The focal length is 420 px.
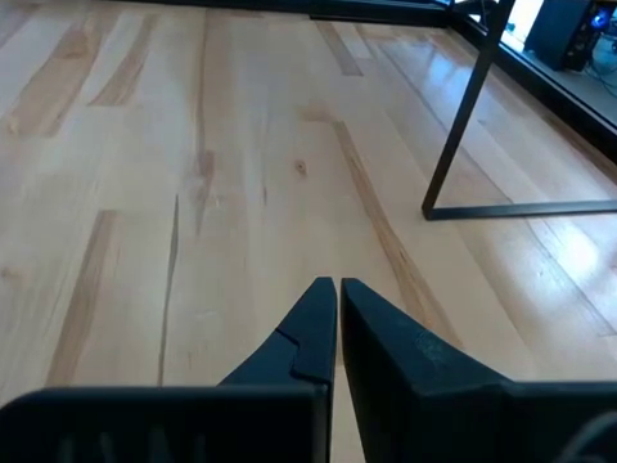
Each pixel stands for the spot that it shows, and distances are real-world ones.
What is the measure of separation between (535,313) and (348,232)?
0.364 feet

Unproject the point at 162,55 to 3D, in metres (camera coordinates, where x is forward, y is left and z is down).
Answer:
(0.416, 0.145, -0.175)

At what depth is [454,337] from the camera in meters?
0.21

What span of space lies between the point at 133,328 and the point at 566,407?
7.43 inches

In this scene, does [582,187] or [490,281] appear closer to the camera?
[490,281]

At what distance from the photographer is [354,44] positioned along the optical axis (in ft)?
1.64

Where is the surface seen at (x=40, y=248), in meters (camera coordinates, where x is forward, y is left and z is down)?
(0.219, 0.141, 0.009)

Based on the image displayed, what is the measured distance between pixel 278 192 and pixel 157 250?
0.09 metres

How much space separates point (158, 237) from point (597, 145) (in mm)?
377

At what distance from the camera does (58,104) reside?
326 millimetres

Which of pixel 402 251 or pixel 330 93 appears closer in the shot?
pixel 402 251

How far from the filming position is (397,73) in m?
0.45

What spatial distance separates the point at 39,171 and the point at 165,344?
158 millimetres

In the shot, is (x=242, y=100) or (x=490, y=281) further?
(x=242, y=100)

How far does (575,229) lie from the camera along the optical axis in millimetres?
284

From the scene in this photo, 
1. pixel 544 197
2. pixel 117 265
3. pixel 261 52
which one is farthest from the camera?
pixel 261 52

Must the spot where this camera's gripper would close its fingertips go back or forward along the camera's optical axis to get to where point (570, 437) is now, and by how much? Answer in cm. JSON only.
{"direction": "back", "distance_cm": 7.2}

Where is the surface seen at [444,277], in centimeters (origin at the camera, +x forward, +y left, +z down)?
(23.8, -7.6, 2.6)

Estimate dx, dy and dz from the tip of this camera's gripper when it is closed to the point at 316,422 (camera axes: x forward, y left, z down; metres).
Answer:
(-0.072, 0.009, -0.002)

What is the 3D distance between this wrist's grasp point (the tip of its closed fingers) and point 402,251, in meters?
0.15

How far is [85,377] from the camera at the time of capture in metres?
0.17

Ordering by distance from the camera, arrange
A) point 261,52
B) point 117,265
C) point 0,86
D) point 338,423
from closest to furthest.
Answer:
point 338,423 → point 117,265 → point 0,86 → point 261,52

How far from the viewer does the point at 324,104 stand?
0.38 m

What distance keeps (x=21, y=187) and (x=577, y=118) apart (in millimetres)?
457

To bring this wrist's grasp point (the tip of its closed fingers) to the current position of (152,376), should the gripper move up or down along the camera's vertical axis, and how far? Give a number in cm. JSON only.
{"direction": "down", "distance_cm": 4.3}

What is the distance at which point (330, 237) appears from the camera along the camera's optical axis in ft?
0.82

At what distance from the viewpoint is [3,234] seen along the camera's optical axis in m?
0.22
